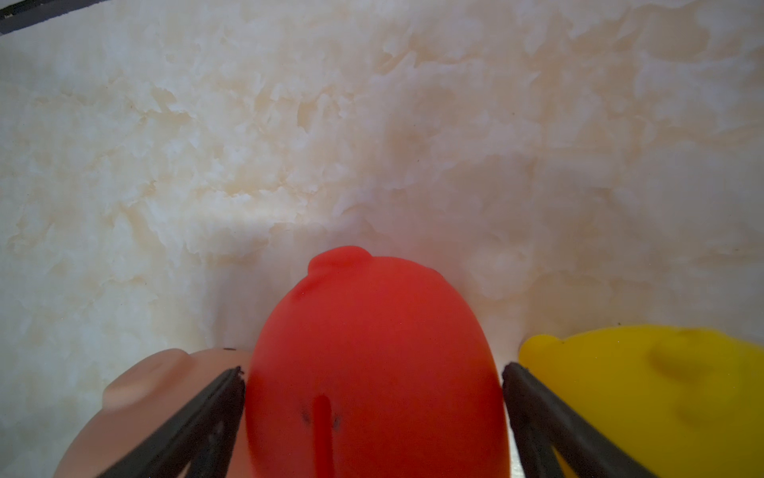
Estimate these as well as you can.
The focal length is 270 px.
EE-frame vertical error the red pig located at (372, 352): Up by 2.1cm.
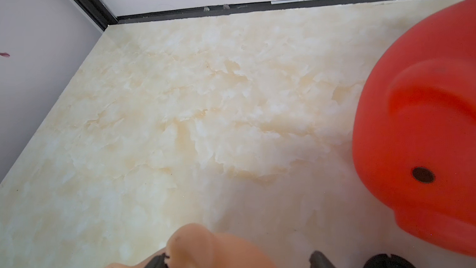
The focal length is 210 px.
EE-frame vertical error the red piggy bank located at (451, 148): Up by 5.1cm.
